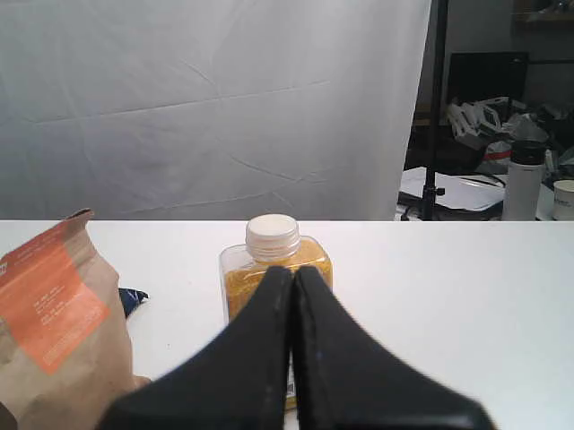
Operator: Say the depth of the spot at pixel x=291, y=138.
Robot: 1.037 meters
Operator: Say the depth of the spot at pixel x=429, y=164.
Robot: 1.062 meters
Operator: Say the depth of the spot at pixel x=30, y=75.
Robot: 1.014 meters
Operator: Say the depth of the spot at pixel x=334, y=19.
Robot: 0.933 meters
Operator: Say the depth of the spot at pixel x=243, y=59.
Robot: 0.973 meters
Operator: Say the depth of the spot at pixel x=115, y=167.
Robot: 1.080 meters
